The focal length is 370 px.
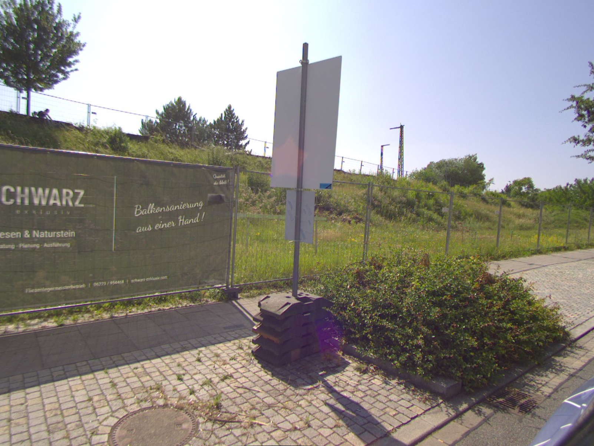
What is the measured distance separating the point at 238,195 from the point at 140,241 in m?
1.64

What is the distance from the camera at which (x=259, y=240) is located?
10.9 m

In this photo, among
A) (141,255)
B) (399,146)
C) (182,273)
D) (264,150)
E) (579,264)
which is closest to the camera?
(141,255)

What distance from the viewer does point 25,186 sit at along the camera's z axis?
386 centimetres

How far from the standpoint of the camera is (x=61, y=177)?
4.08 metres

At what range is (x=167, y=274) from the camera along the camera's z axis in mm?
5054

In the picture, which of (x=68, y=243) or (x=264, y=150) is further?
(x=264, y=150)

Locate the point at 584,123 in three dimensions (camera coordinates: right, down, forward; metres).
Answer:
(12.23, -4.09, 16.26)

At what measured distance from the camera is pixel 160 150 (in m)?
22.9

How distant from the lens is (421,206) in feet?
95.3

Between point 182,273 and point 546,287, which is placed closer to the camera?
point 182,273

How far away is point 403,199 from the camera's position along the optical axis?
28.2m

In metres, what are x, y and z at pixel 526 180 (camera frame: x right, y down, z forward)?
(47.80, -8.60, 79.03)

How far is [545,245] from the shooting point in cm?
1554

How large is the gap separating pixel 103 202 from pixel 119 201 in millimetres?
182

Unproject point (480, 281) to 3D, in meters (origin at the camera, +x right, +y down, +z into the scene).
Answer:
(3.98, 1.21, 8.20)

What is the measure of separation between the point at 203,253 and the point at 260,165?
24.2 m

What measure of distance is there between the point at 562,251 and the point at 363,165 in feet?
89.1

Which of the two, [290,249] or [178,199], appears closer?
[178,199]

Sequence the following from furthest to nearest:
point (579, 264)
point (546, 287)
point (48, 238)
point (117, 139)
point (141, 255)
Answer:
point (117, 139), point (579, 264), point (546, 287), point (141, 255), point (48, 238)

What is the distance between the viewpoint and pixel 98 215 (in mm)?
4373

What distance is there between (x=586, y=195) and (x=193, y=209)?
282 ft

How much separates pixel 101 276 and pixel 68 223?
0.74m
